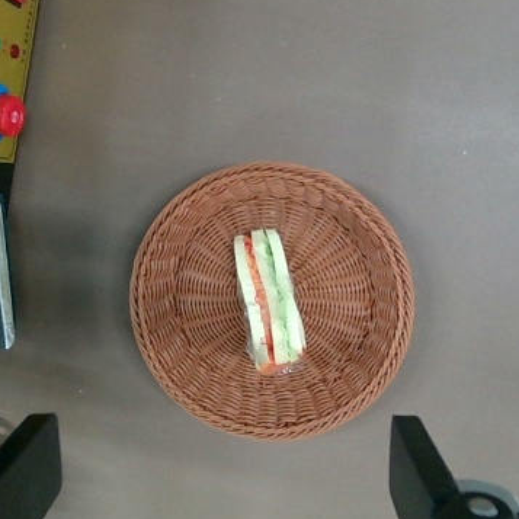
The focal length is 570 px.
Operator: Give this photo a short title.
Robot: Wrapped sandwich in a wicker basket
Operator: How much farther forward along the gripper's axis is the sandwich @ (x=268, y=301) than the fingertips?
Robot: 0.370 meters.
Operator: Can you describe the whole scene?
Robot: A round brown woven basket holds a wrapped sandwich with red and green fillings, seen from above. Two dark gripper fingers show at the bottom edge of the view. A yellow object with a red knob is partly visible at the upper left, with a silver-grey piece below it.
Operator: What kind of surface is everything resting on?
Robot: A plain, smooth grey surface
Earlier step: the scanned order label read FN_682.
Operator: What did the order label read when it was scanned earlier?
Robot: FN_682
